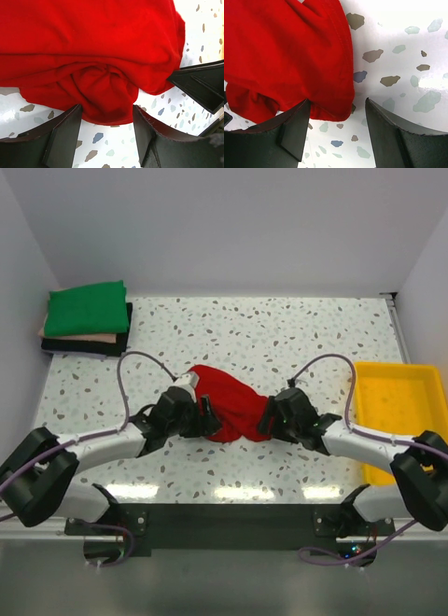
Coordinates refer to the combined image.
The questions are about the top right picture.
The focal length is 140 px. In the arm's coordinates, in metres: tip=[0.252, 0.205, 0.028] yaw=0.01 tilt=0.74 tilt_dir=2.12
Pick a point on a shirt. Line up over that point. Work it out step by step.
Shirt: pixel (287, 59)
Going straight down, the gripper lands at: (339, 101)
Error right in the picture ~ -0.056 m
Error up in the picture ~ 0.045 m
Picture right, in the arm's axes = (cos(yaw), sin(yaw)) = (cos(0.01), sin(0.01)) = (1.000, 0.010)
Picture up, in the arm's axes = (-sin(yaw), cos(yaw)) = (-0.010, 1.000)
Move = error right * picture right + error up * picture up = -0.056 * (1.000, 0.010) + 0.045 * (-0.010, 1.000) = (-0.056, 0.044) m
Goal = tip + move = (0.252, 0.205) + (-0.056, 0.044) = (0.196, 0.249) m
Length of the move = sqrt((-0.056)**2 + 0.044**2) = 0.071 m
Lined up already (within 0.02 m)? 0.071 >= 0.02, so no
